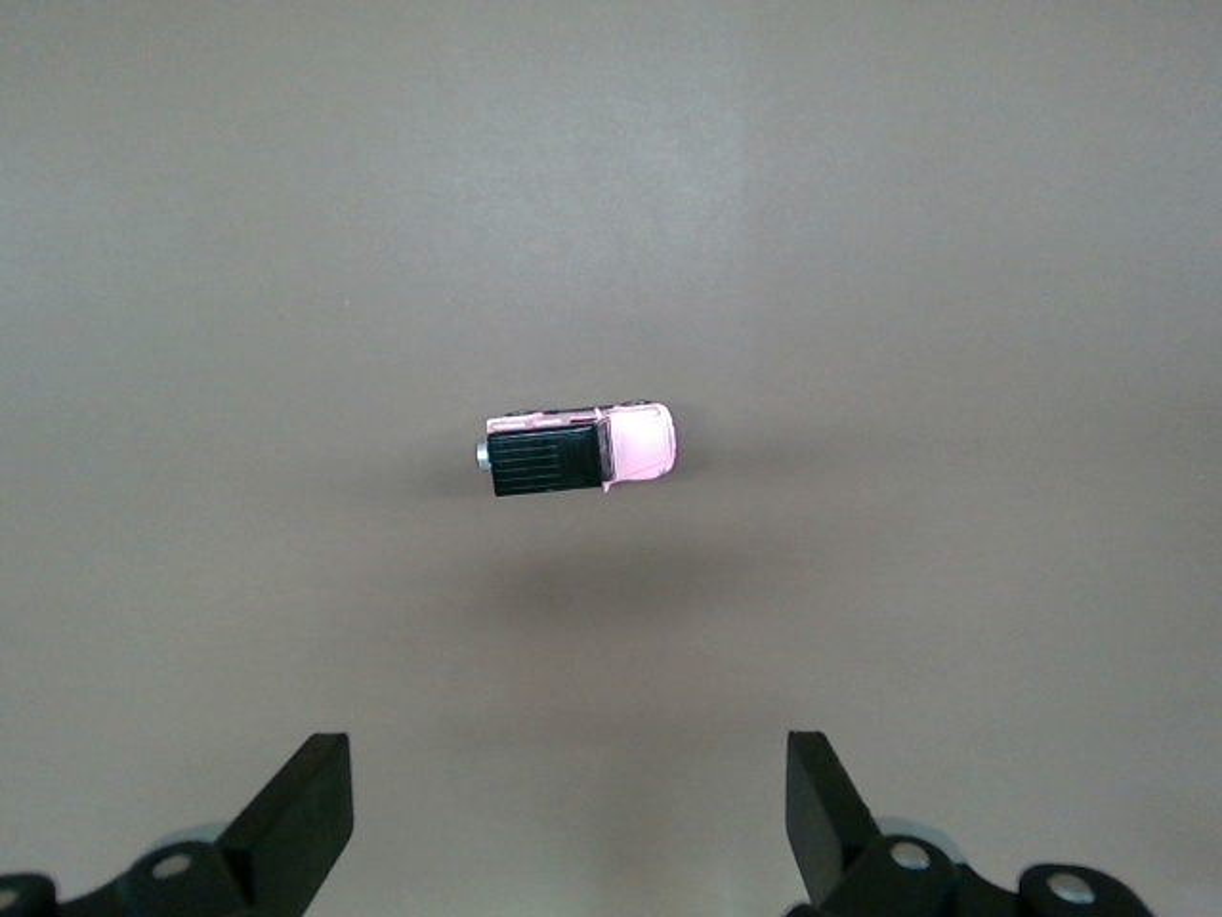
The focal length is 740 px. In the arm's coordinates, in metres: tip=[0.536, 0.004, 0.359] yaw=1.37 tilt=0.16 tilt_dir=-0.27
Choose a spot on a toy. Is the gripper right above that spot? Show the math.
Toy: pixel (604, 447)
Where the gripper would land: (606, 441)
Offset right in the image ~ -0.001 m
Offset up in the image ~ -0.004 m
Image right, in the arm's axes = (cos(yaw), sin(yaw)) = (cos(1.37), sin(1.37)) = (0.199, 0.980)
Image up, in the arm's axes = (-sin(yaw), cos(yaw)) = (-0.980, 0.199)
Move = offset right * image right + offset up * image up = -0.001 * (0.199, 0.980) + (-0.004) * (-0.980, 0.199) = (0.004, -0.002) m
Goal = tip + move = (0.536, 0.004) + (0.004, -0.002) = (0.540, 0.002) m
Length of the move = sqrt(0.004**2 + (-0.002)**2) = 0.004 m
Lined up (within 0.02 m)? 0.004 < 0.02, so yes
